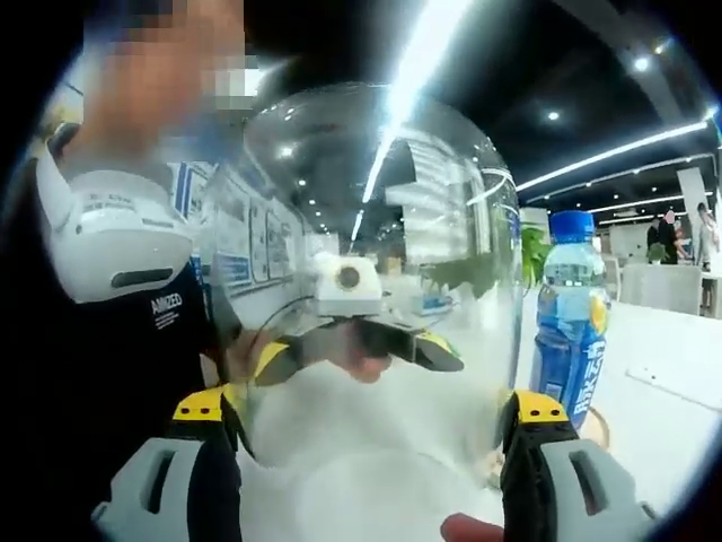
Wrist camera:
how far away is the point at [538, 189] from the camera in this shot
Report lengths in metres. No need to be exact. Looks like 3.91m.
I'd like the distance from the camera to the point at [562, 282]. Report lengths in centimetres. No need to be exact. I'd estimate 14cm.
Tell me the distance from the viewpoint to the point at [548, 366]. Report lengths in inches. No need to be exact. That's 6in.
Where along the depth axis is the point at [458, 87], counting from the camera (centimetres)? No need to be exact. It's 186cm away.
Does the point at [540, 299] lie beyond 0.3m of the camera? No.
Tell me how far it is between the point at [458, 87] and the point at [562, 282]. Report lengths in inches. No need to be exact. Around 111in, point to point.
